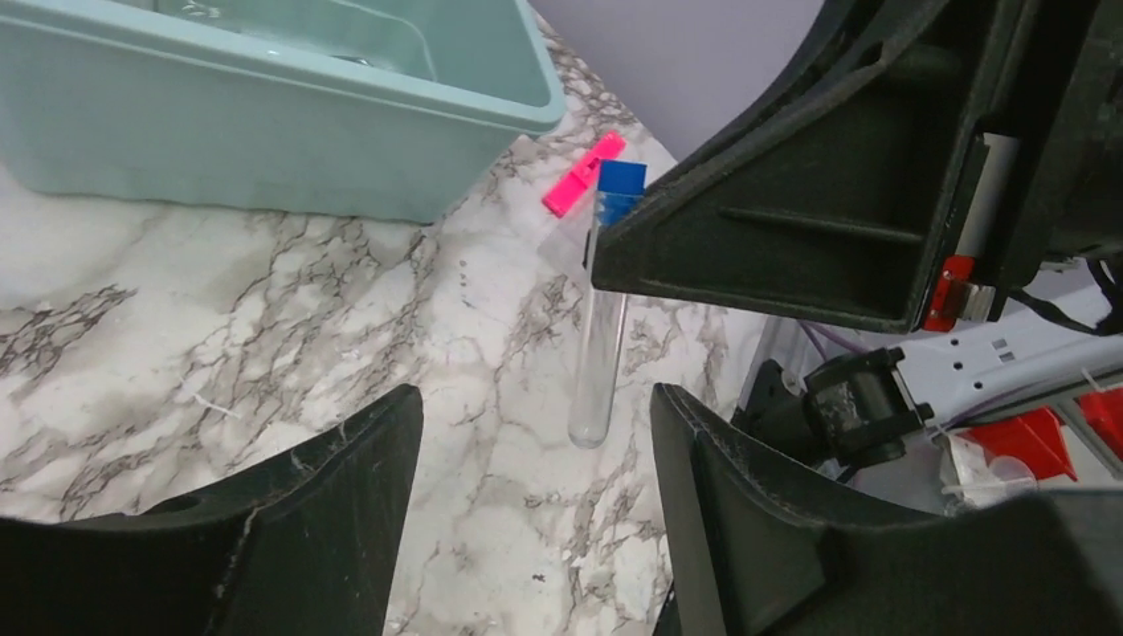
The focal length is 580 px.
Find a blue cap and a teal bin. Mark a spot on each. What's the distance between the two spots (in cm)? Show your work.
Blue cap: pixel (621, 172), depth: about 15.5 cm
Teal bin: pixel (329, 106), depth: about 28.0 cm
Difference in the image plane: about 14.8 cm
Depth difference = 28.0 - 15.5 = 12.5 cm
Total distance = sqrt(difference in the image plane^2 + depth difference^2) = sqrt(14.8^2 + 12.5^2) = 19.4 cm
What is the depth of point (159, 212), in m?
0.33
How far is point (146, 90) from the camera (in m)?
0.25
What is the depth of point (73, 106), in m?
0.25
